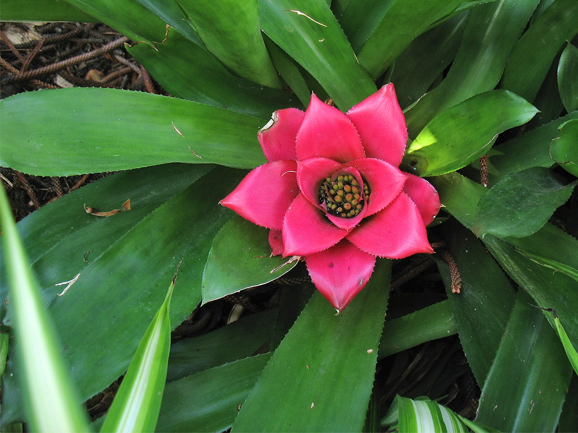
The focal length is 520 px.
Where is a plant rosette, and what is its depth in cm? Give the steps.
Pixel: (337, 191)
Opposite edges: (313, 94), (370, 276)
Size in the image = √((370 − 313)² + (276 − 94)²) = 191 px
Physical size ≈ 12.5 cm
Distance from the camera = focal length × physical size / size in the image = 520 × 12.5 / 191 = 34.0 cm
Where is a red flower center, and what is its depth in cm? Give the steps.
Pixel: (343, 195)
Opposite edges: (318, 194), (370, 196)
Size in the image = √((370 − 318)² + (196 − 194)²) = 52 px
Physical size ≈ 3.6 cm
Distance from the camera = focal length × physical size / size in the image = 520 × 3.6 / 52 = 36.0 cm
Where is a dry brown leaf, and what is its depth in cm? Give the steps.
Pixel: (108, 213)
Opposite edges: (85, 211), (130, 207)
Size in the image = √((130 − 85)² + (211 − 207)²) = 45 px
Physical size ≈ 3.7 cm
Distance from the camera = focal length × physical size / size in the image = 520 × 3.7 / 45 = 42.8 cm
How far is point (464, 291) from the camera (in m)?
0.402
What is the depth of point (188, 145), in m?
0.367
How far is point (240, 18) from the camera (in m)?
0.337
